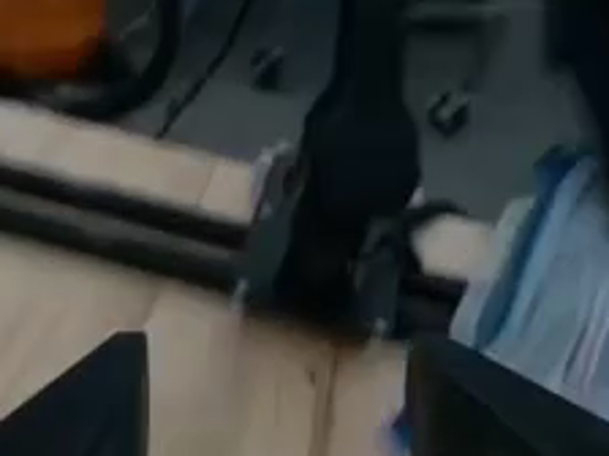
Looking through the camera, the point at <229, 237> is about 28.4 in away.
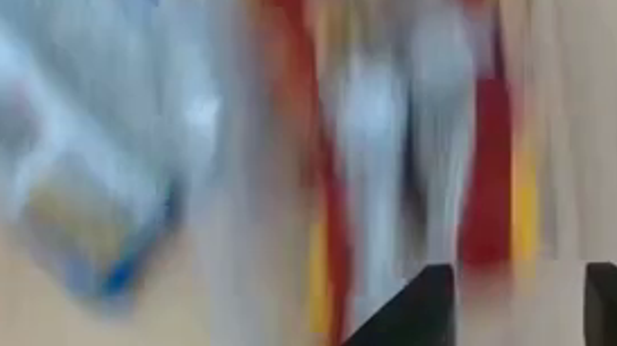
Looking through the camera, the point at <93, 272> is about 12.8 in away.
